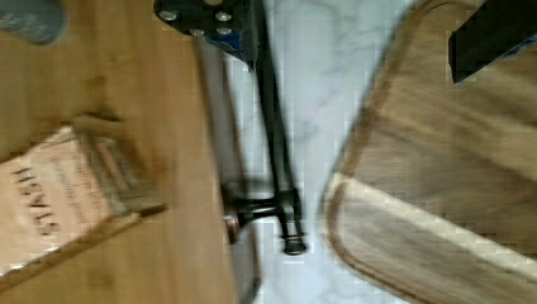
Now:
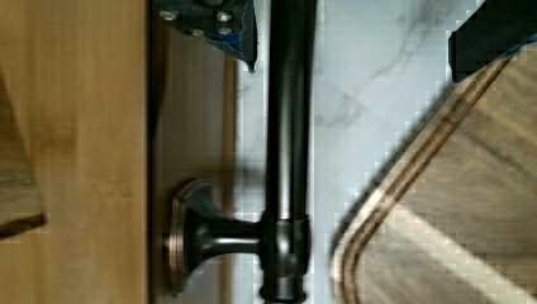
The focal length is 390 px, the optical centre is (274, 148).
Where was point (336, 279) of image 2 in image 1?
[325, 234]
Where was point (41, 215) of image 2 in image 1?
[162, 206]
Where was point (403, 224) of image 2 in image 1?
[356, 191]
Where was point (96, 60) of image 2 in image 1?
[181, 122]
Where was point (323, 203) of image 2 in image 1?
[306, 190]
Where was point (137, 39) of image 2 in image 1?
[200, 109]
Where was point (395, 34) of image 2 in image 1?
[326, 82]
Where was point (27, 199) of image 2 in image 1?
[157, 197]
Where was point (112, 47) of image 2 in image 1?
[188, 115]
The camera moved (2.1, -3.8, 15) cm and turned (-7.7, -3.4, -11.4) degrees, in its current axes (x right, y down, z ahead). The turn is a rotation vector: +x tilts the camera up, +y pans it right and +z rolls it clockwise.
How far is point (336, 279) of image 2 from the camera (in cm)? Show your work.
In image 1: (325, 234)
Lens distortion: small
With the camera's turn undone = (325, 234) rotated by (7.7, 3.4, 11.4) degrees = (335, 192)
Disparity in y = 192 − 279 = -87 px
Pixels from centre = 192 − 148 = 44 px
Depth = (focal length × move down − pixels from centre × move ahead) ÷ disparity = (390 × (-3.8) − 44 × 15) ÷ (-87) = (-1482 − 660) ÷ (-87) = -2142 ÷ (-87) = 24.6 cm
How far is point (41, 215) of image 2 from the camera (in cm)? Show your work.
In image 1: (162, 206)
Lens distortion: small
With the camera's turn undone = (162, 206) rotated by (7.7, 3.4, 11.4) degrees = (183, 133)
Disparity in x = 183 − 41 = 142 px
Pixels from centre = 183 − 274 = -91 px
Depth = (focal length × move right − pixels from centre × move ahead) ÷ disparity = (390 × 2.1 − (-91) × 15) ÷ 142 = (819 − (-1365)) ÷ 142 = 2184 ÷ 142 = 15.4 cm
